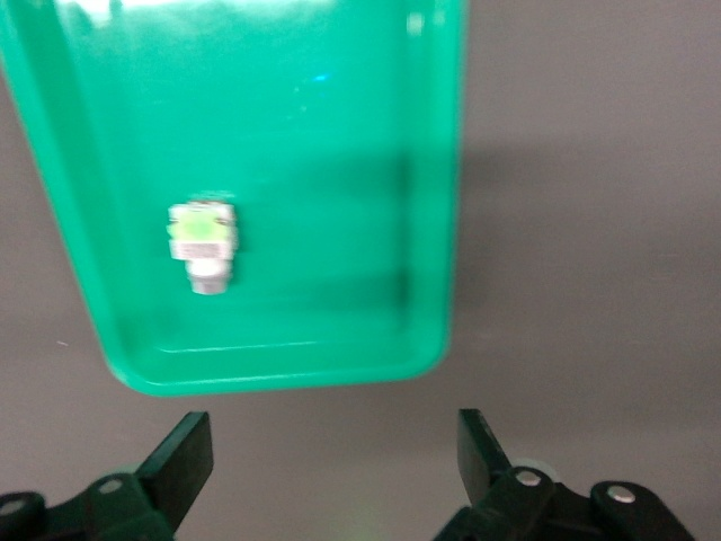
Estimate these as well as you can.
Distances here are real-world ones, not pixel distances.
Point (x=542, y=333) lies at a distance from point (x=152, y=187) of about 34.0 centimetres.
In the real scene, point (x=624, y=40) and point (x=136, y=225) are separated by 36.5 centimetres, point to point.
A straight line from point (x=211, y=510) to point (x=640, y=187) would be 50.5 centimetres long.
